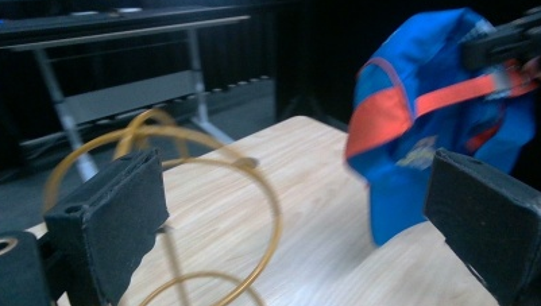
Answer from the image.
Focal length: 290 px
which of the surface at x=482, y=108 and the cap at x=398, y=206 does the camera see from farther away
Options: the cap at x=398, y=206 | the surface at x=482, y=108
the cap at x=398, y=206

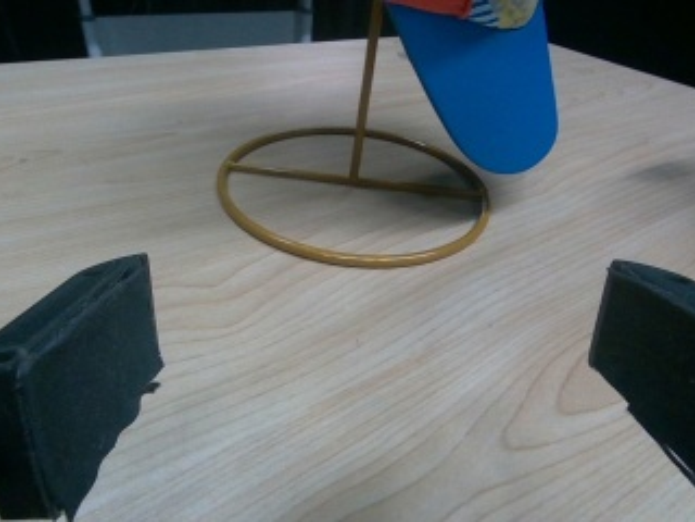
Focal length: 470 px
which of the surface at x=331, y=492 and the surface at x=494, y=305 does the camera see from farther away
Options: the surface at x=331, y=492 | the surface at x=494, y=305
the surface at x=494, y=305

